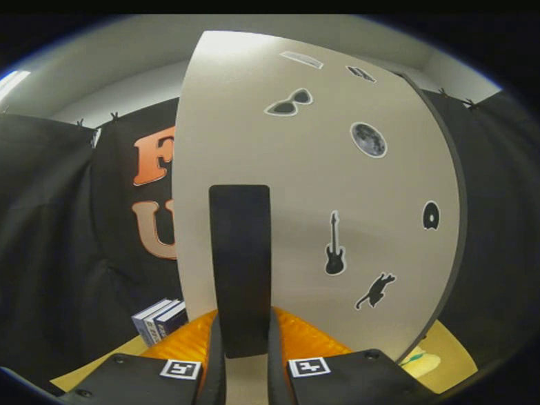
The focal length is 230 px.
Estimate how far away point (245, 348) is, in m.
0.13
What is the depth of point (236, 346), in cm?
12.6
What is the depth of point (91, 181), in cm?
104.5
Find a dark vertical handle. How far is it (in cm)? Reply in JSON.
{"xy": [238, 200], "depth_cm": 11.5}
